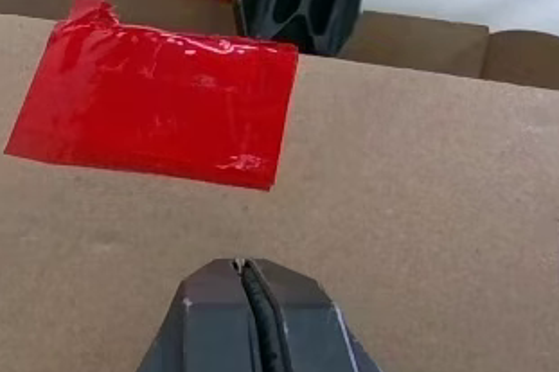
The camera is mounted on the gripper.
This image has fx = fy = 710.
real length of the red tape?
about 0.045 m

